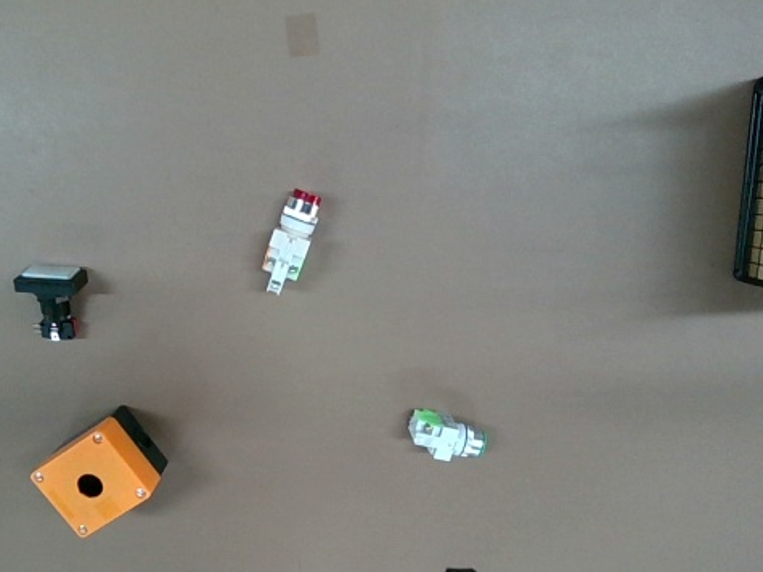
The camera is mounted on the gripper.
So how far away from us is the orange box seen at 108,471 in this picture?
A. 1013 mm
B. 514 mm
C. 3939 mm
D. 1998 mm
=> B
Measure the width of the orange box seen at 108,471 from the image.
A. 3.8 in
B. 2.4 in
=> A
